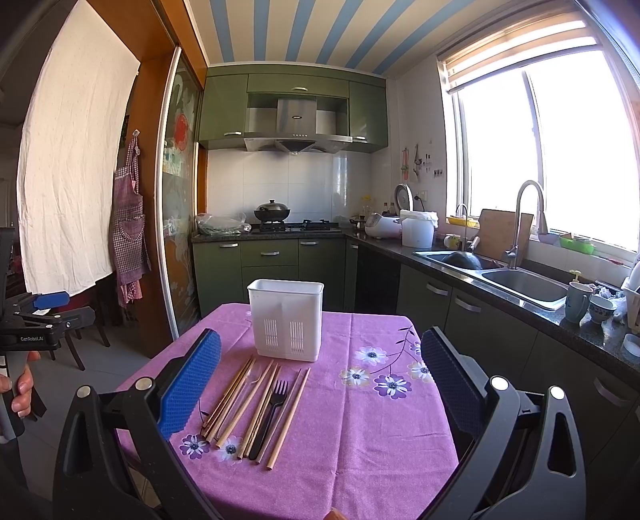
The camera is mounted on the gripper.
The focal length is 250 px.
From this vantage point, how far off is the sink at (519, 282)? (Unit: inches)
~32.6 inches.
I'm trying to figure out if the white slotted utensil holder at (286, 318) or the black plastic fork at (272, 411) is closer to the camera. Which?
The black plastic fork.
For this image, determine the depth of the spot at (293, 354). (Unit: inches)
~19.0 inches.
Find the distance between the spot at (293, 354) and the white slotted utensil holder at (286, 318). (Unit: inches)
~3.4 inches.
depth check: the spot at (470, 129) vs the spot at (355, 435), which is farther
The spot at (470, 129).
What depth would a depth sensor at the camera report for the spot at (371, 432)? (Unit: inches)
~11.8 inches.
